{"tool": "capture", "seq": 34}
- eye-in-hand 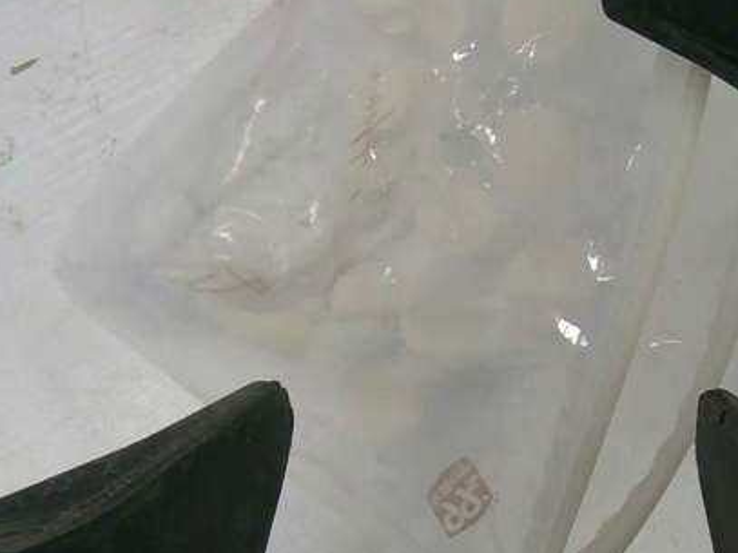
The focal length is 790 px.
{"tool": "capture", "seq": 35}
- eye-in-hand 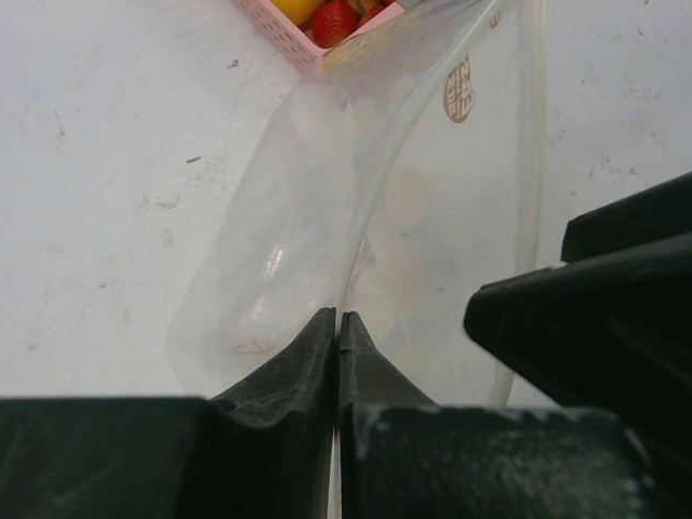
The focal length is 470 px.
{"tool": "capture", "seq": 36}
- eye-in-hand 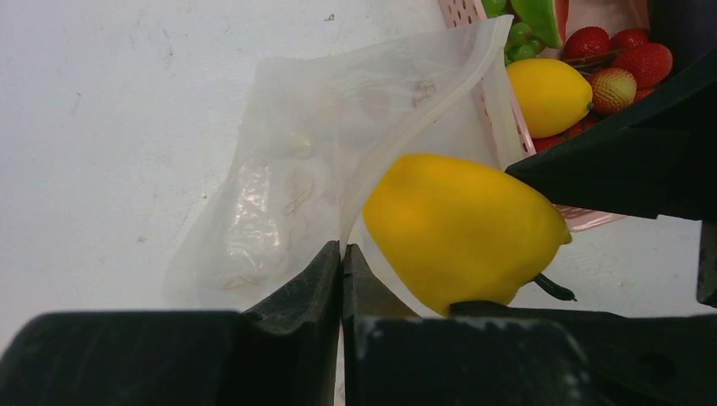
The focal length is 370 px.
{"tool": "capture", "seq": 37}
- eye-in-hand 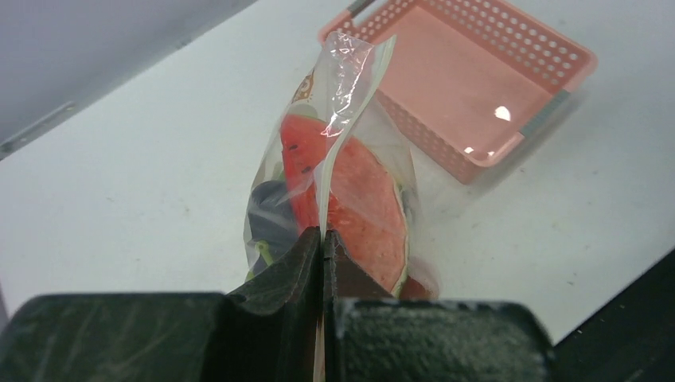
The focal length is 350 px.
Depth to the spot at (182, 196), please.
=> 51.2 centimeters
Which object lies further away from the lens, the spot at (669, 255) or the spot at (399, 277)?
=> the spot at (669, 255)
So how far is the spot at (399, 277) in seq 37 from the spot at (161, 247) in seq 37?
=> 42.8 centimeters
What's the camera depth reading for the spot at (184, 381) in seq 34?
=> 35.0 centimeters
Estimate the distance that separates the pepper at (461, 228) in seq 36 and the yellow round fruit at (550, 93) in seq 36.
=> 20.3 centimeters
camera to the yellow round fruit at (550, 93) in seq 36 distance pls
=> 28.7 centimeters
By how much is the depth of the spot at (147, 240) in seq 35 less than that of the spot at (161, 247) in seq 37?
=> 11.0 centimeters
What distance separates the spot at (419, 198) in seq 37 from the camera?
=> 46.1 centimeters
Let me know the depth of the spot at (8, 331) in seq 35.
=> 37.4 centimeters
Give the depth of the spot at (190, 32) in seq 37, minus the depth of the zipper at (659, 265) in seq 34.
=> 29.3 centimeters
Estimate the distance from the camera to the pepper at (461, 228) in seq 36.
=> 14.8 centimeters
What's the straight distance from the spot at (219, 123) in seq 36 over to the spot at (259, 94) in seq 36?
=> 4.8 centimeters
